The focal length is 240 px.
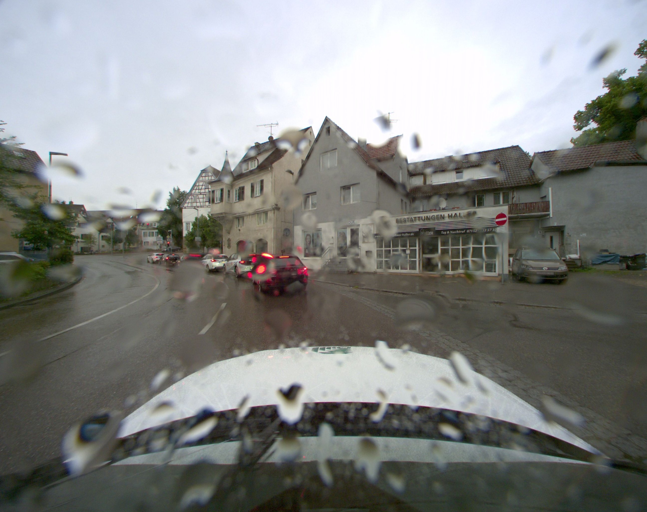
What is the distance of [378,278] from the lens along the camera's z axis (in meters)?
13.0

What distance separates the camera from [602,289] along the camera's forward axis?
9.80 m

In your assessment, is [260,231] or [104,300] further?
[260,231]

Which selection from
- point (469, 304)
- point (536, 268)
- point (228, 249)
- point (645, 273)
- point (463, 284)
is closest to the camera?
point (469, 304)

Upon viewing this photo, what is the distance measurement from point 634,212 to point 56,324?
29788 mm

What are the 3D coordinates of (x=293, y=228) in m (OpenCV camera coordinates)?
(-3.54, -2.56, 24.56)

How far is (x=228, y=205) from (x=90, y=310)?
68.0ft

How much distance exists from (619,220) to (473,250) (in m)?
13.7

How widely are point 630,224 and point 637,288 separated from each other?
445 inches

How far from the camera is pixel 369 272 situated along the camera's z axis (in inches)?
637

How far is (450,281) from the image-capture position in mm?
11558

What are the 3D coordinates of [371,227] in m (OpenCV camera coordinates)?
(2.95, -1.79, 16.38)

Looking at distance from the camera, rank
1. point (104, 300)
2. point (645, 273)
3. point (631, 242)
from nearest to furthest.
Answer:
point (104, 300) < point (645, 273) < point (631, 242)

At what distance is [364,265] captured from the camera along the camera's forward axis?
1674 cm

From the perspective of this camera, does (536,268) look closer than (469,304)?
No

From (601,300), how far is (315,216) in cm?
1584

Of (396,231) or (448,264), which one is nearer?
(448,264)

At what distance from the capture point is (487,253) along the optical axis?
1284 centimetres

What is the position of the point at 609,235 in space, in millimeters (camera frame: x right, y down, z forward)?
(19976, -1320, 17197)

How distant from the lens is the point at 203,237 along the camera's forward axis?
44942 millimetres

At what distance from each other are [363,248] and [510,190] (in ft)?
48.4

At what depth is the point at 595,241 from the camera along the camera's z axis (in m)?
17.5

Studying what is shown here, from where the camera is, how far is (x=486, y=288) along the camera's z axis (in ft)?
31.6
